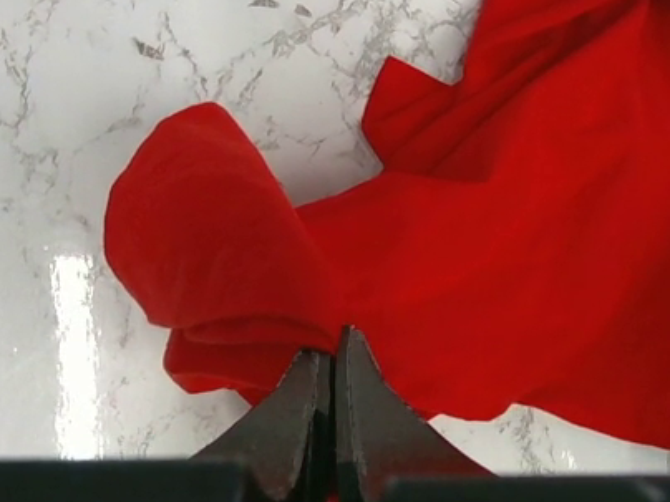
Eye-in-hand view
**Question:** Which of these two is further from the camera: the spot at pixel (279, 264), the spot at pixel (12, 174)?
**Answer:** the spot at pixel (12, 174)

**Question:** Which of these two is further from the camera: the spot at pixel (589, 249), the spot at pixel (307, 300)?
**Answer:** the spot at pixel (589, 249)

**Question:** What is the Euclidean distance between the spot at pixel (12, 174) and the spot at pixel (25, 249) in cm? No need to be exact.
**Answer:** about 4 cm

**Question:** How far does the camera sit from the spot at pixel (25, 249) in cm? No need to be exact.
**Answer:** about 30 cm

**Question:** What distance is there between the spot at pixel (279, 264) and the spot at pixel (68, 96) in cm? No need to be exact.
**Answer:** about 20 cm

